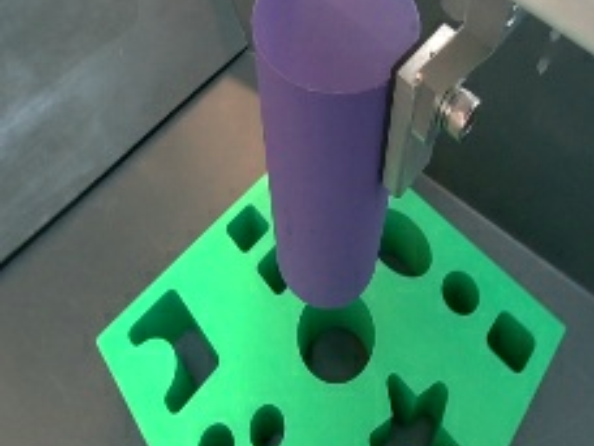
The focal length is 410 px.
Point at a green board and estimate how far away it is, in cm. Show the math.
Location: (246, 397)
Edges: (102, 349), (553, 349)
Span in the image = 553 - 102 = 451 px
Physical span ≈ 30.3 cm
Depth = focal length × physical span / span in the image = 410 × 30.3 / 451 = 27.5 cm
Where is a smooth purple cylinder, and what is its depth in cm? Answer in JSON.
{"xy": [329, 32], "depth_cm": 11.6}
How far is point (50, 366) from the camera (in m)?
0.32
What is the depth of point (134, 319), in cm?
28.6
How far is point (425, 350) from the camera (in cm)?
26.9
